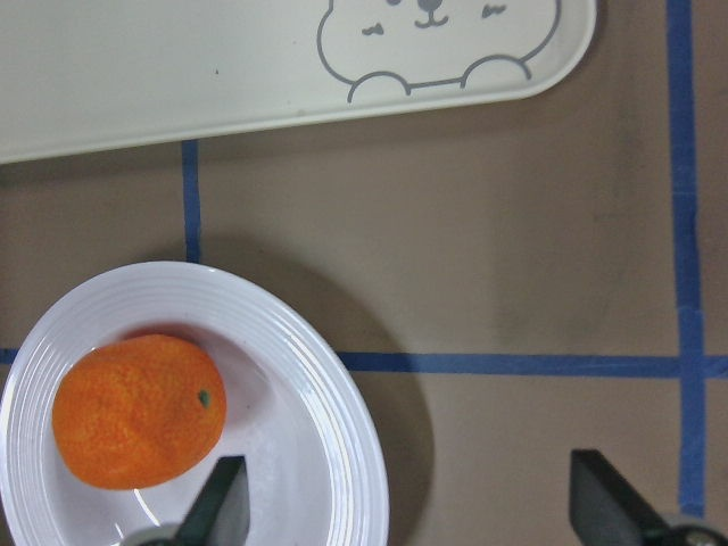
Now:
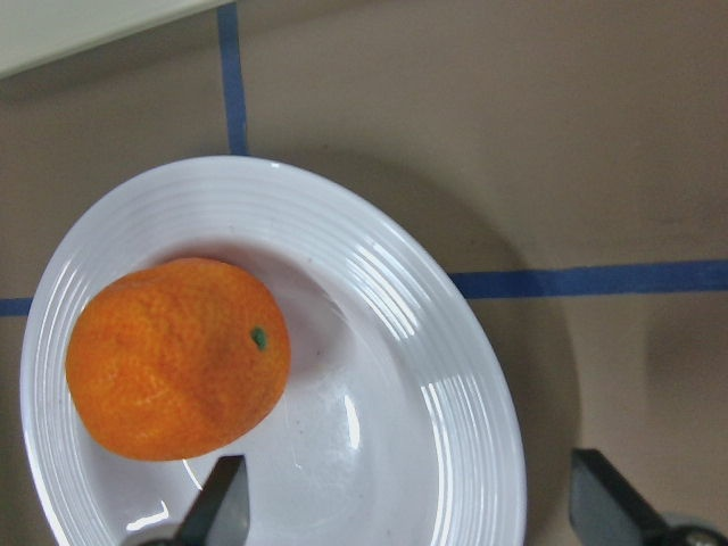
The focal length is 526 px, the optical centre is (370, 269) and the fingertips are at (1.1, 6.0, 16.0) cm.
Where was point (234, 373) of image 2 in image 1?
[185, 426]
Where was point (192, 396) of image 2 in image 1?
[154, 443]
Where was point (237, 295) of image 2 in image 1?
[189, 367]
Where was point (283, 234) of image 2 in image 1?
[226, 322]
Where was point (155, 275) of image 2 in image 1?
[127, 351]
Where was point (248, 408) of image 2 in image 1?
[194, 451]
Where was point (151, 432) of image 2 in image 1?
[121, 469]
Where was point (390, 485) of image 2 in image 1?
[298, 508]
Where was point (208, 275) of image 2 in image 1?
[168, 353]
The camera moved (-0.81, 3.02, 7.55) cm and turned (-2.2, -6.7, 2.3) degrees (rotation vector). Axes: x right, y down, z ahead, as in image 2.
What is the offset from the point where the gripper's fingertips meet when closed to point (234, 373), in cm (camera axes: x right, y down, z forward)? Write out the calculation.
In image 1: (185, 426)
Lens distortion: small
With the camera's turn undone = (185, 426) rotated by (2.2, 6.7, -2.3) degrees = (259, 405)
Disparity in y = 405 - 373 = 32 px
Pixels from centre = 405 - 269 = 136 px
Depth = (focal length * move down - pixels from centre * move ahead) / disparity = (526 * 3.02 - 136 * 7.55) / 32 = (1588.52 - 1026.8) / 32 = 561.72 / 32 = 17.6 cm
Right of the camera = (x - centre x) * depth / focal length = (234 - 370) * 17.6 / 526 = -4.6 cm
Down from the camera = (y - centre y) * depth / focal length = (373 - 269) * 17.6 / 526 = 3.5 cm
Offset = (right, down, depth) - fingertips = (-4.6, 3.5, 17.6) - (1.1, 6.0, 16.0) = (-5.7, -2.5, 1.6) cm
Between the fingers? no
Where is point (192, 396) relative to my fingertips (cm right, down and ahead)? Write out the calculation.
In image 1: (154, 443)
Lens distortion: small
With the camera's turn undone = (154, 443) rotated by (2.2, 6.7, -2.3) degrees = (231, 422)
Disparity in x = 231 - 192 = 39 px
Pixels from centre = 231 - 370 = -139 px
Depth = (focal length * move right - pixels from centre * move ahead) / disparity = (526 * (-0.81) - (-139) * 7.55) / 39 = (-426.06 - (-1049.45)) / 39 = 623.39 / 39 = 16.0 cm
Right of the camera = (x - centre x) * depth / focal length = (192 - 370) * 16.0 / 526 = -5.4 cm
Down from the camera = (y - centre y) * depth / focal length = (396 - 269) * 16.0 / 526 = 3.9 cm
Offset = (right, down, depth) - fingertips = (-5.4, 3.9, 16.0) - (1.1, 6.0, 16.0) = (-6.5, -2.1, 0.0) cm
Between the fingers? no
